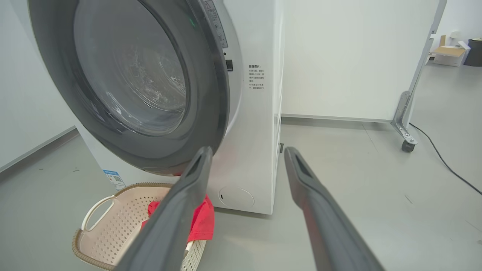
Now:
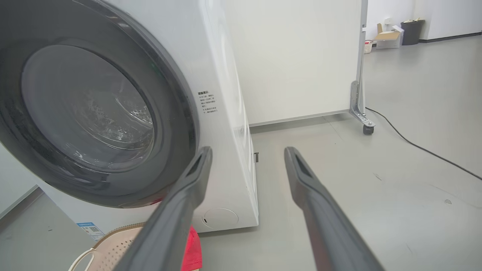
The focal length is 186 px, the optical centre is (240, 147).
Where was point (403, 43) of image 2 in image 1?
[465, 63]
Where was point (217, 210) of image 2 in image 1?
[235, 190]
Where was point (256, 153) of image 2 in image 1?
[281, 143]
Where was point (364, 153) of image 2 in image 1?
[397, 170]
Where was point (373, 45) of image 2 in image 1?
[431, 58]
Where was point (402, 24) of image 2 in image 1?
[470, 41]
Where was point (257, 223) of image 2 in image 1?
[270, 212]
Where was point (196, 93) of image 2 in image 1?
[247, 66]
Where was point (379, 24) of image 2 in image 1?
[443, 36]
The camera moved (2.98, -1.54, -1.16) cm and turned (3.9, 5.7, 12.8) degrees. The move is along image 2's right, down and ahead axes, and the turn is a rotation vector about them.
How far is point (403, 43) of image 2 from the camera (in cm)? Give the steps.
In image 1: (465, 63)
Lens distortion: too large to triangulate
Depth by eye ≈ 205.3 cm
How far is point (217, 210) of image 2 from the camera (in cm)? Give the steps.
In image 1: (235, 190)
Lens distortion: small
Without the rotation = (235, 190) rotated by (-3.9, -5.7, -12.8) degrees = (228, 206)
Parallax in x = 228 − 217 = 11 px
Pixels from centre = 228 − 240 = -12 px
Depth = (focal length × move right − pixels from centre × move ahead) / parallax = (186 × 2.98 − (-12) × (-1.16)) / 11 = (554.28 − 13.92) / 11 = 540.36 / 11 = 49.1 cm
